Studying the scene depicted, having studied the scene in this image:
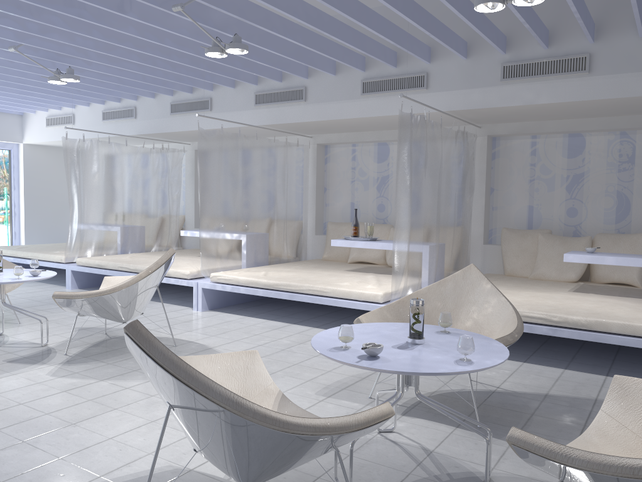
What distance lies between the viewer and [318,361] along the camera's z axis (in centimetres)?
396

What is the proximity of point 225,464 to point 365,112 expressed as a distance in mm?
4447

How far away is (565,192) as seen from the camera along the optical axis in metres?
5.78

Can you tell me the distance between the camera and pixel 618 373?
3792 millimetres

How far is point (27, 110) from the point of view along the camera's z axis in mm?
8751

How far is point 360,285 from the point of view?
4.90 m

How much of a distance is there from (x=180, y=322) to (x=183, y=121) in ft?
9.97

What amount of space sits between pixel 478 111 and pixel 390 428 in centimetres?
340

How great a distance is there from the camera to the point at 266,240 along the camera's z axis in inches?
259

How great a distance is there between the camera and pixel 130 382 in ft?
11.2

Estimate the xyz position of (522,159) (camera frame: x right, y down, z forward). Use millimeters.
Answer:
(2174, -882, 5995)

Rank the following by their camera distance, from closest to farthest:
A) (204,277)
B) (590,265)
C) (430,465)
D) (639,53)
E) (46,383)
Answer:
(430,465) < (46,383) < (639,53) < (590,265) < (204,277)

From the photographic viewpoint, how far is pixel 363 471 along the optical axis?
7.69ft

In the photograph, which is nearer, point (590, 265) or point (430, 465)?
point (430, 465)

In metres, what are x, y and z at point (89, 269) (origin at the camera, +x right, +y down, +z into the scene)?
(-2.75, 0.34, 6.60)

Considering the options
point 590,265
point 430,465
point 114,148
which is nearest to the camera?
point 430,465

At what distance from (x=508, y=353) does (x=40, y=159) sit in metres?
9.15

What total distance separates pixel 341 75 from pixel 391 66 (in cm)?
62

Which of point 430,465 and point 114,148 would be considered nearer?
point 430,465

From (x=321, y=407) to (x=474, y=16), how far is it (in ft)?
9.89

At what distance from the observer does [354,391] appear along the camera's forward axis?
3325mm

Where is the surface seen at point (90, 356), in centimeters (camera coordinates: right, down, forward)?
(-165, 82, 397)

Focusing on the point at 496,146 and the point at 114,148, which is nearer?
the point at 496,146
